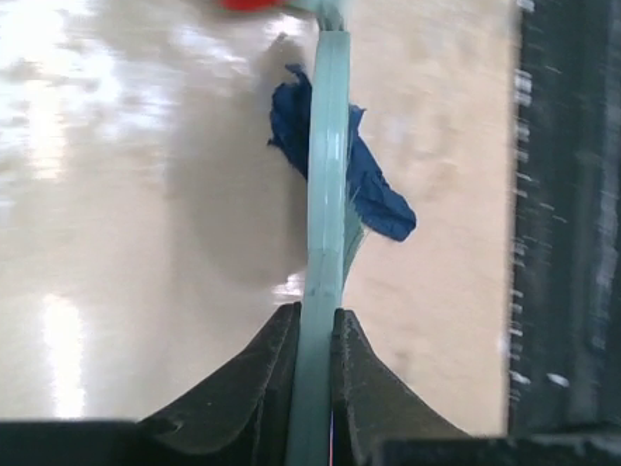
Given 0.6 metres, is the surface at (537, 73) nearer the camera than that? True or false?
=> true
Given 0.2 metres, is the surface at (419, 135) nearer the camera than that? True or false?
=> false
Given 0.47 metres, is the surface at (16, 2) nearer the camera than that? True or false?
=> true
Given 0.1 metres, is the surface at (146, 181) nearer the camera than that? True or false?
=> false
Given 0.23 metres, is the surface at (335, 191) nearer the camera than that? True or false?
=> true
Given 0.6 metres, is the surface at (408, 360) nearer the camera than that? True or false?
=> true
